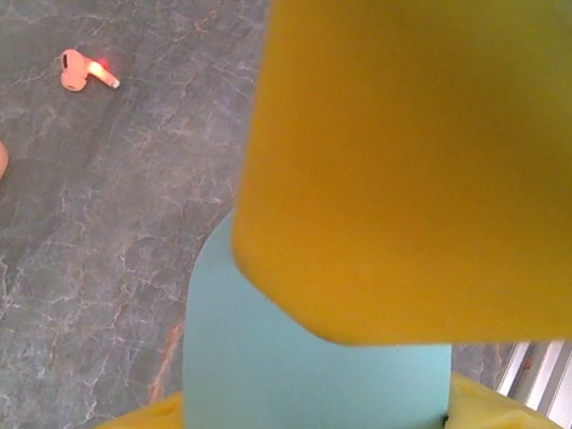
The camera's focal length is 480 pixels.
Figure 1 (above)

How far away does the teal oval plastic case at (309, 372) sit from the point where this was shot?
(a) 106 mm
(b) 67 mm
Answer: b
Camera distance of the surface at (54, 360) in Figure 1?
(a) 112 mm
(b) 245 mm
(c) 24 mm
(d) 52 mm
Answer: b
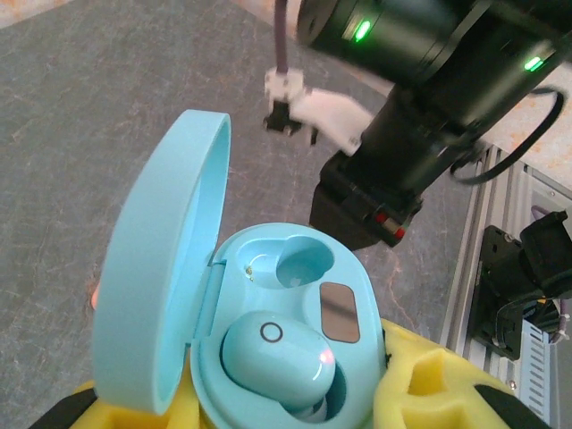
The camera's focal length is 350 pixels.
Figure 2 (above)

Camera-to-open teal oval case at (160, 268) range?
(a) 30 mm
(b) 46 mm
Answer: b
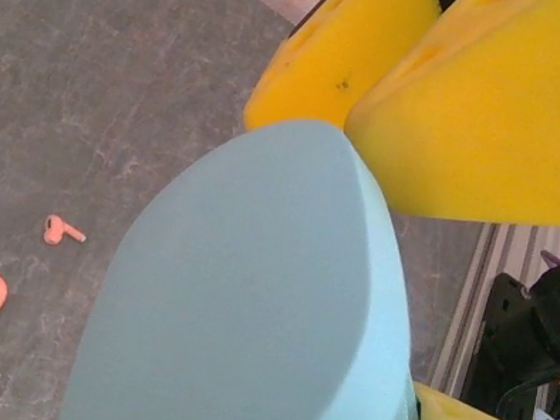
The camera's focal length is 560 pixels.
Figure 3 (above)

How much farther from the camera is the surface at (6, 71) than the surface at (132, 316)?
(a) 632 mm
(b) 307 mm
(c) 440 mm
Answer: c
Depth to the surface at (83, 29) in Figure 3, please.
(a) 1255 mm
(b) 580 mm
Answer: b
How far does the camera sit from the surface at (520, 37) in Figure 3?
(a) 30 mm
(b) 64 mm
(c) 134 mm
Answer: b
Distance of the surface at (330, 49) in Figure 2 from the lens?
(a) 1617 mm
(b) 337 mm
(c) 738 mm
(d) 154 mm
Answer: d
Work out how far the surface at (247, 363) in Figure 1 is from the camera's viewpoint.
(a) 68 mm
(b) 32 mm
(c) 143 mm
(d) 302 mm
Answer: a
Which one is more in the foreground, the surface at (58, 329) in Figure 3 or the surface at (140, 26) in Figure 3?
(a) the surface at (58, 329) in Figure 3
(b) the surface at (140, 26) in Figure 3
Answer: a
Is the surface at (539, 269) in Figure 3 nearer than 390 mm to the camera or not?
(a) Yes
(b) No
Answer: b
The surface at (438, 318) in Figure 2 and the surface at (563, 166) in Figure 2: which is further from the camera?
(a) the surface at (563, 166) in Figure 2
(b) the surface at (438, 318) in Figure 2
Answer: a
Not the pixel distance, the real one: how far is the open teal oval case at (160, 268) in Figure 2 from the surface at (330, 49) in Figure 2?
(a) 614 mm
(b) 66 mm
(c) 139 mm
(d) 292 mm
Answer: c
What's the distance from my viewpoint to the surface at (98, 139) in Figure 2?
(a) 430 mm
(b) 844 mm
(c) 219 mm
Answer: a
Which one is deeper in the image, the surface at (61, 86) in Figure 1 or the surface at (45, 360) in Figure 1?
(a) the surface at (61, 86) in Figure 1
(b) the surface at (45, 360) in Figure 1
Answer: a
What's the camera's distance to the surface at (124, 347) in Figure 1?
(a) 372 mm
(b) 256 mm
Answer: b
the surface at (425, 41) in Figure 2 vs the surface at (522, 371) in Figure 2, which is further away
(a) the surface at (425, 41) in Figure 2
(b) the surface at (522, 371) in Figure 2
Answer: b
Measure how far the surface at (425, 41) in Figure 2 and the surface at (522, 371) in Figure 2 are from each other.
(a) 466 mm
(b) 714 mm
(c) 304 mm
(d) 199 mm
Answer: a
